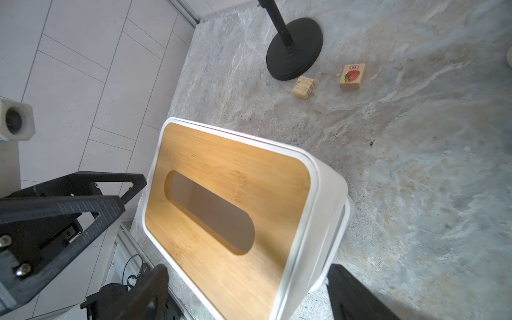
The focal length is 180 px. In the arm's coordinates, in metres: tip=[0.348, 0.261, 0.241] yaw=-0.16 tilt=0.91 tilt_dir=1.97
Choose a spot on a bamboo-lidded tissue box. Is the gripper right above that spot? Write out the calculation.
Bamboo-lidded tissue box: pixel (246, 216)
Where the gripper would land: (267, 265)
Offset right in the image ≈ -0.019 m
Offset up in the image ≈ 0.027 m
Image right, in the arm's axes = (cos(yaw), sin(yaw)) = (cos(-0.16), sin(-0.16)) = (0.987, -0.159)
Image up, in the arm's axes = (-sin(yaw), cos(yaw)) = (0.159, 0.987)
Move = offset right × image right + offset up × image up = -0.019 × (0.987, -0.159) + 0.027 × (0.159, 0.987) = (-0.014, 0.030) m
Target = tip + move = (0.348, 0.261) + (-0.014, 0.030) = (0.334, 0.291) m
Distance to move = √((-0.014)² + 0.030²) = 0.033 m
Lined up (within 0.02 m)? 0.033 ≥ 0.02, so no
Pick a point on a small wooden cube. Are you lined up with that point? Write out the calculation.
Small wooden cube: pixel (352, 74)
Where the gripper would land: (267, 265)
Offset right in the image ≈ 0.063 m
Offset up in the image ≈ 0.238 m
Image right, in the arm's axes = (cos(yaw), sin(yaw)) = (cos(-0.16), sin(-0.16)) = (0.987, -0.159)
Image up, in the arm's axes = (-sin(yaw), cos(yaw)) = (0.159, 0.987)
Move = offset right × image right + offset up × image up = 0.063 × (0.987, -0.159) + 0.238 × (0.159, 0.987) = (0.100, 0.225) m
Target = tip + move = (0.348, 0.261) + (0.100, 0.225) = (0.448, 0.486) m
Distance to move = √(0.100² + 0.225²) = 0.246 m
Lined up (within 0.02 m)? 0.246 ≥ 0.02, so no
